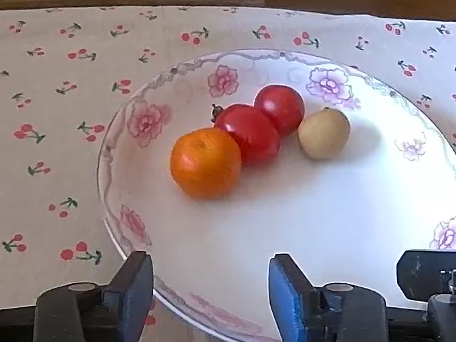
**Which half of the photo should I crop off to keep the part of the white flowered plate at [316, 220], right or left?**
left

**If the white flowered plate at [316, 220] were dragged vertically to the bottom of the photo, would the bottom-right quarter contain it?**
yes

